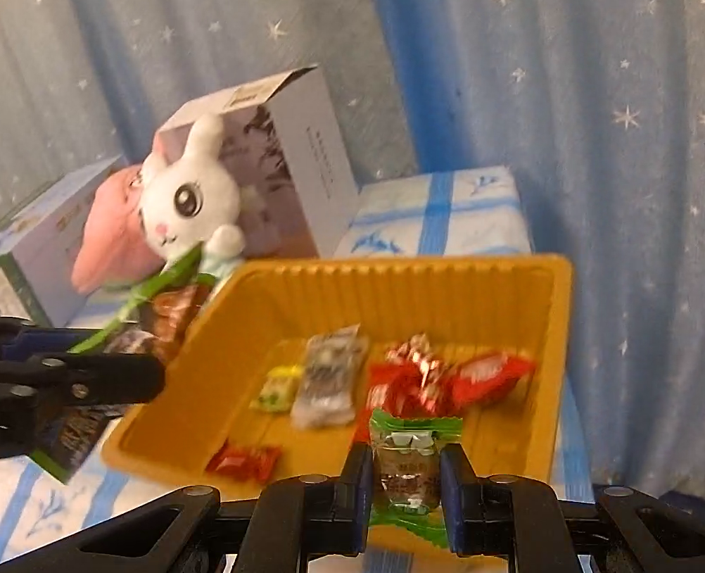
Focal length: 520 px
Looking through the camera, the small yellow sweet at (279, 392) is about 390 mm away.
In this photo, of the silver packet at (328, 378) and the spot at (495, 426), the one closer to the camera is the spot at (495, 426).
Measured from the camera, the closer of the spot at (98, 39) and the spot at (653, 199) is the spot at (653, 199).
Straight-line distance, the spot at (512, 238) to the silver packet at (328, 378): 238 mm.
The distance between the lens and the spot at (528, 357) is 358 mm.
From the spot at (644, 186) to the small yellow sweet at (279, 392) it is 475 mm.
